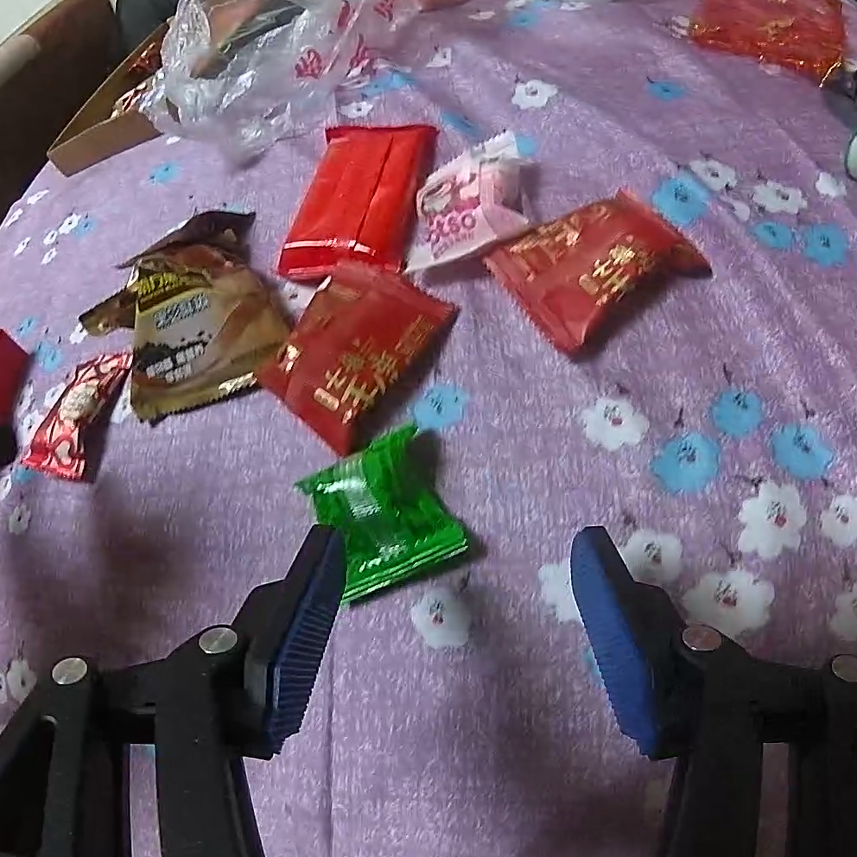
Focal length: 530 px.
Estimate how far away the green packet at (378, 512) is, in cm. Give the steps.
Physical size ≈ 4.1 cm
Edge pixels: (350, 455), (412, 579)
Size in the image = √((412 − 350)² + (579 − 455)²) = 139 px
Depth = focal length × physical size ÷ size in the image = 530 × 4.1 ÷ 139 = 15.6 cm
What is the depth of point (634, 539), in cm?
14.7
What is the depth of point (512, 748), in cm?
12.4
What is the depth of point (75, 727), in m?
0.050
